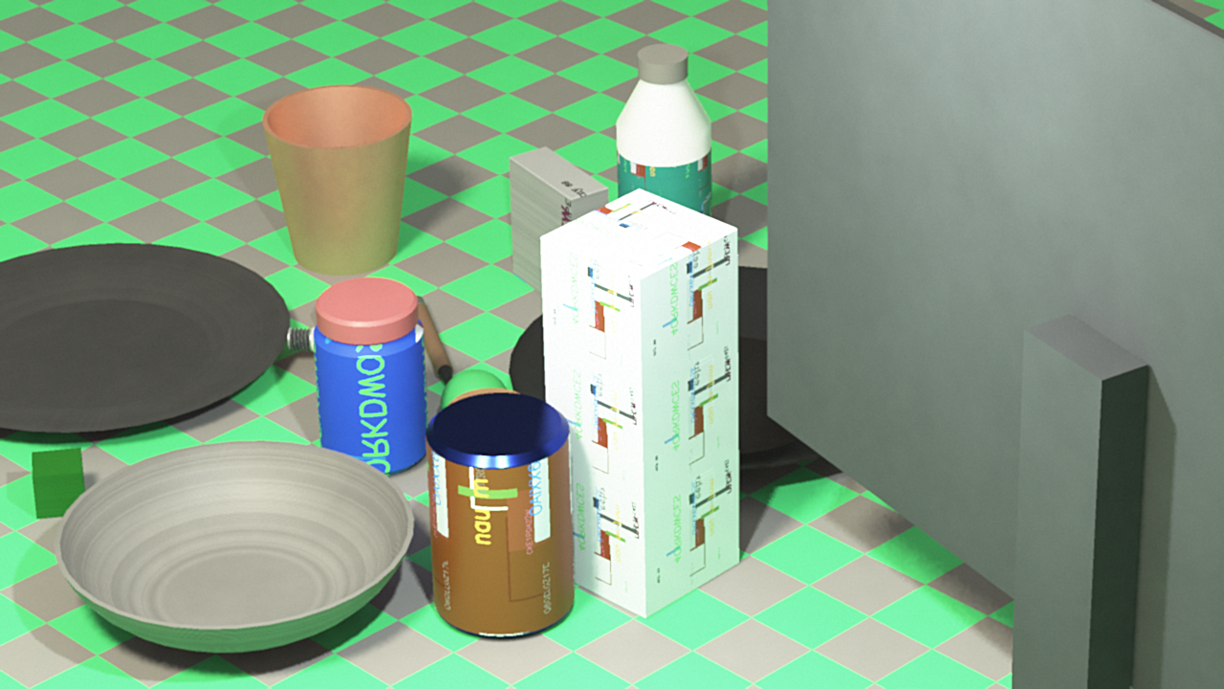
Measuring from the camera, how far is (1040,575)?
1.73 m

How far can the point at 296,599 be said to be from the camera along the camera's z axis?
201.3cm

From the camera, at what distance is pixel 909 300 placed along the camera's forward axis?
1.81 meters

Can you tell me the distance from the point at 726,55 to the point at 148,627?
0.83 metres

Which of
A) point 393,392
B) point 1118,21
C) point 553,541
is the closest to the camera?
point 1118,21

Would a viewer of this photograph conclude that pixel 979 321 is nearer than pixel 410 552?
Yes

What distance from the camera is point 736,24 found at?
265.8 cm

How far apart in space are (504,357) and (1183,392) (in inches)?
26.87

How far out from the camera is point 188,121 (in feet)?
8.33

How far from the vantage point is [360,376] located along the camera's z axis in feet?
6.86

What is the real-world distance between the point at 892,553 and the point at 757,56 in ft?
2.11

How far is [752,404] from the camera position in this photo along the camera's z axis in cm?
218.4

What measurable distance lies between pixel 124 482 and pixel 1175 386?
25.78 inches

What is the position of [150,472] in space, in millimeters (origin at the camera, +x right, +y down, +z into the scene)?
(-249, 69, 2065)

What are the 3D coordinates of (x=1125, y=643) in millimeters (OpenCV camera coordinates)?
(231, 134, 1719)

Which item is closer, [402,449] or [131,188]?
[402,449]

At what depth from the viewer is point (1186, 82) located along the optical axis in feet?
5.17
